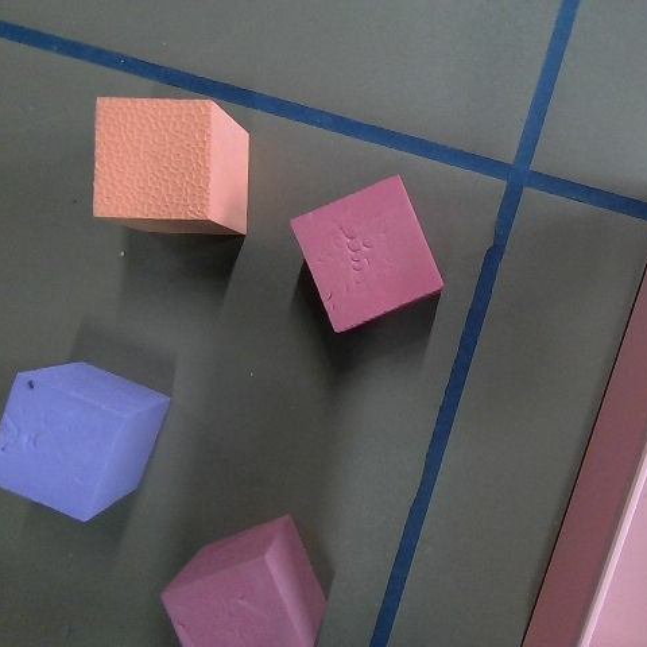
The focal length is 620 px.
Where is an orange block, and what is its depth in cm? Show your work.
Pixel: (171, 155)
Edge pixels: (94, 163), (246, 168)
Apparent size = sqrt((246 - 94)^2 + (168 - 163)^2) = 152 px
True size ≈ 8.0 cm
Depth = focal length * true size / apparent size = 620 * 8.0 / 152 = 32.6 cm
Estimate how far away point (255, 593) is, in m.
0.320
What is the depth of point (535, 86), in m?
0.366
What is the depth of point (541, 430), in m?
0.371
